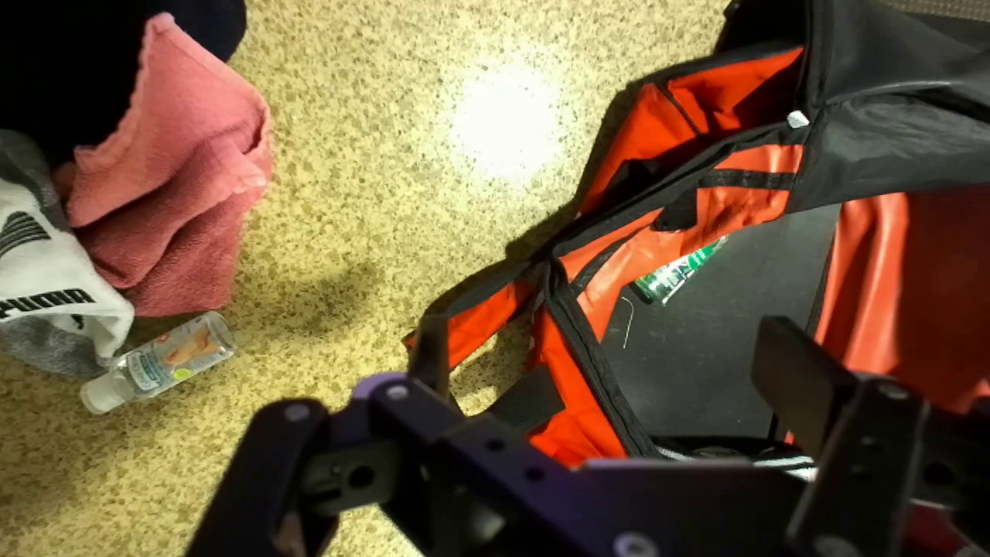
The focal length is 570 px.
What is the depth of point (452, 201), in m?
0.440
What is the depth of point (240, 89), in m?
0.363
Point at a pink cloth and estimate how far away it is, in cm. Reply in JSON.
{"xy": [170, 182], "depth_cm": 34.8}
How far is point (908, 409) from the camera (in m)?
0.110
